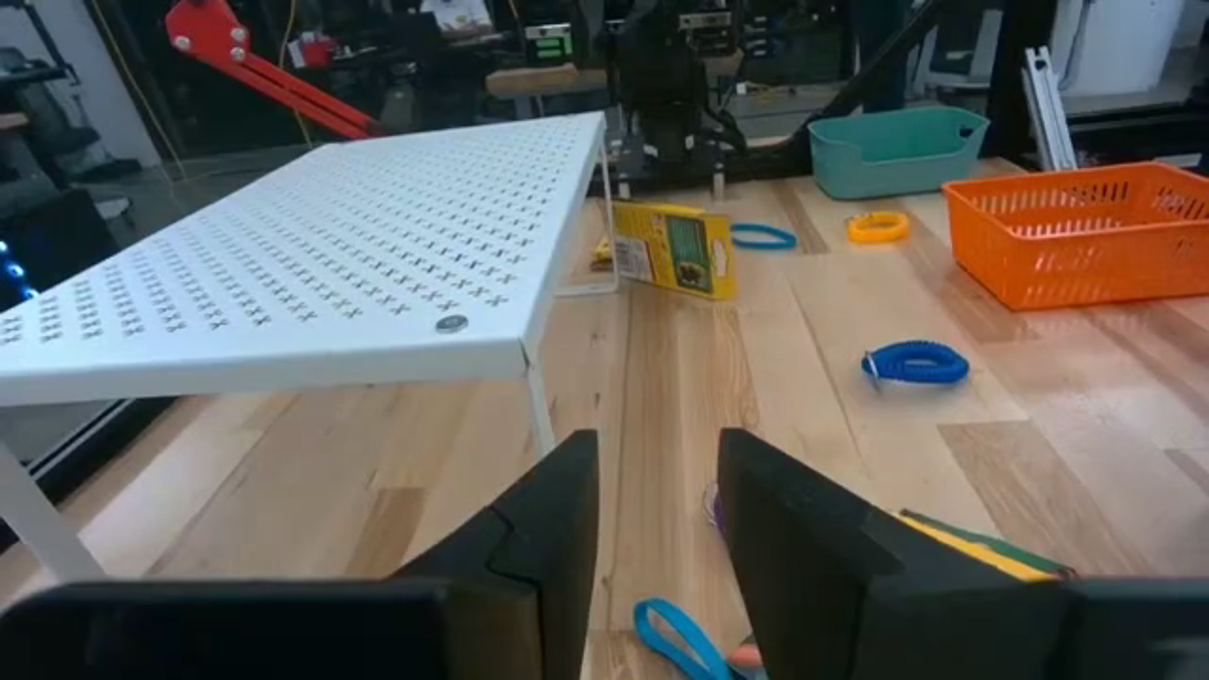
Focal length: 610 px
Pulling the orange basket at (1085, 237) toward the side edge of the photo it's closest to: left or right?
Right.
To centre the teal bin at (930, 159), which direction would be productive to pan, right or left?
Right.
